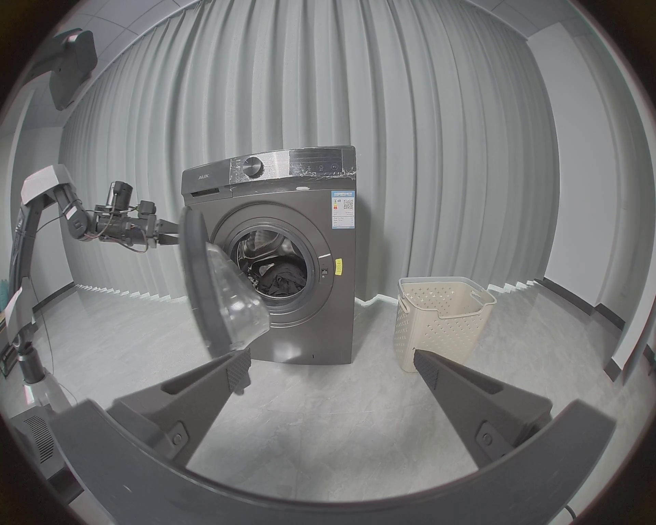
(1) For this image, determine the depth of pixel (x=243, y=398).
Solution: 55.4 cm.
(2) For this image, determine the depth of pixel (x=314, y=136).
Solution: 89.4 cm.
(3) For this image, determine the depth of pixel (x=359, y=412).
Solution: 51.7 cm.
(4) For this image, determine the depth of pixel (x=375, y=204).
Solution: 100.7 cm.
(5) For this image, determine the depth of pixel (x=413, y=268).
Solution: 116.8 cm.
